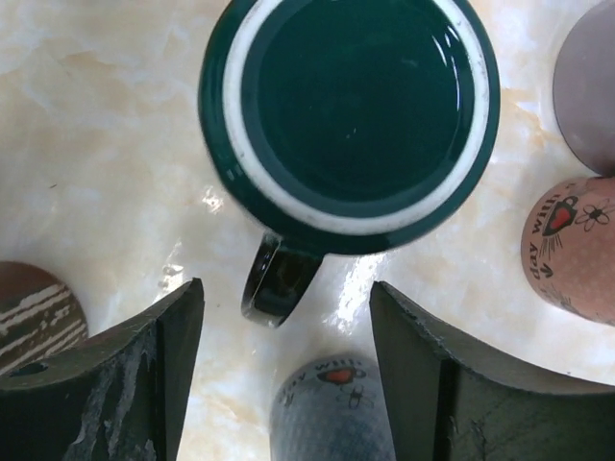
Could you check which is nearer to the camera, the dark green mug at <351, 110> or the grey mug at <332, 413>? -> dark green mug
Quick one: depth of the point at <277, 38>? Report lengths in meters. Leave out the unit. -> 0.099
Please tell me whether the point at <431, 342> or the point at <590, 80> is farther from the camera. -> point at <590, 80>
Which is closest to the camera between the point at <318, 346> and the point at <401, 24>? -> point at <401, 24>
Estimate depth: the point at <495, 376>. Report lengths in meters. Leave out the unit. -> 0.068
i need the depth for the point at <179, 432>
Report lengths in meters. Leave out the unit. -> 0.115
